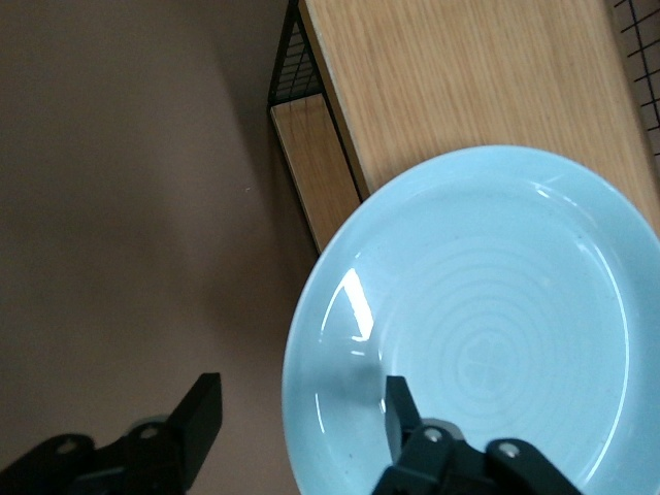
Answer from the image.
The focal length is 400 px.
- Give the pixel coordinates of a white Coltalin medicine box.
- Not visible.
- Of the two, the spot at pixel (x=404, y=406) and the spot at pixel (x=327, y=85), which one is farther back?
- The spot at pixel (x=327, y=85).
- Distance from the spot at pixel (x=569, y=377) to the plate located at (x=485, y=309)?
- Approximately 5.6 centimeters.
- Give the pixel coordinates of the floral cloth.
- No floral cloth in view.
